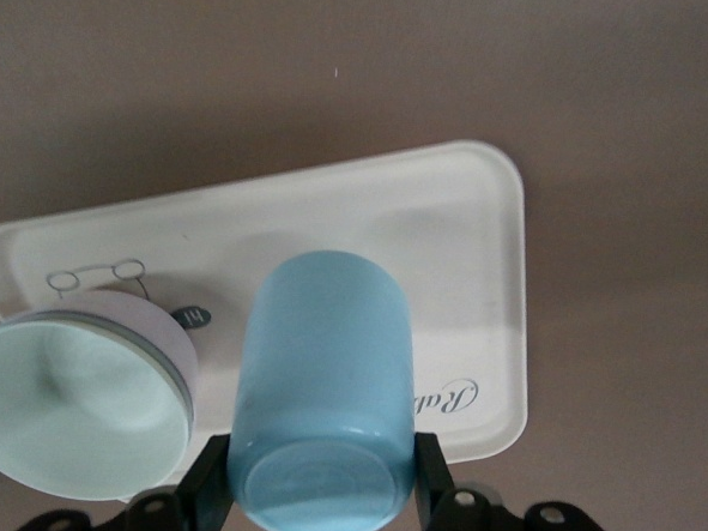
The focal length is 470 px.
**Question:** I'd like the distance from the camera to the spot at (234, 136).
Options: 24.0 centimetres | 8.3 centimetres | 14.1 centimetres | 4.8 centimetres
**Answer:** 24.0 centimetres

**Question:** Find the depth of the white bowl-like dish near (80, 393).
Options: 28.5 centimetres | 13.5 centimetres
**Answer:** 28.5 centimetres

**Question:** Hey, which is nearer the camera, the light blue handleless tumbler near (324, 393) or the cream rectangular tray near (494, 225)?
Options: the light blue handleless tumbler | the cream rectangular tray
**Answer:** the light blue handleless tumbler

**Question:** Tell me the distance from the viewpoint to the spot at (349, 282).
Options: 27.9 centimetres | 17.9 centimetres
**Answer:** 17.9 centimetres

